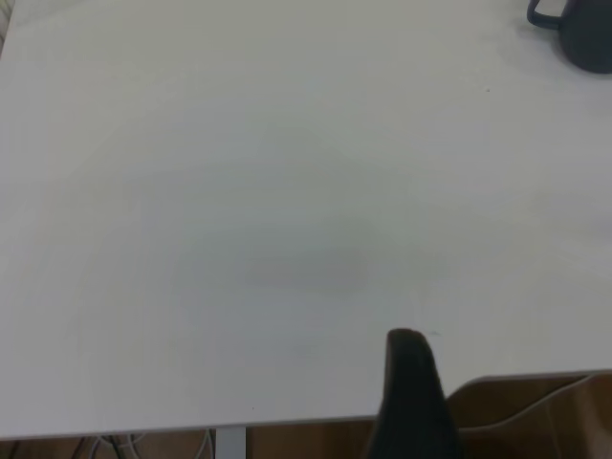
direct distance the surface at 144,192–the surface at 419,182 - 25.4 centimeters
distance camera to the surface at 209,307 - 49.8 centimeters
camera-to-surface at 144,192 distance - 54.6 centimeters
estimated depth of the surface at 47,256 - 52.4 centimeters
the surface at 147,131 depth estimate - 57.3 centimeters
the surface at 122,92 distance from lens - 59.4 centimeters
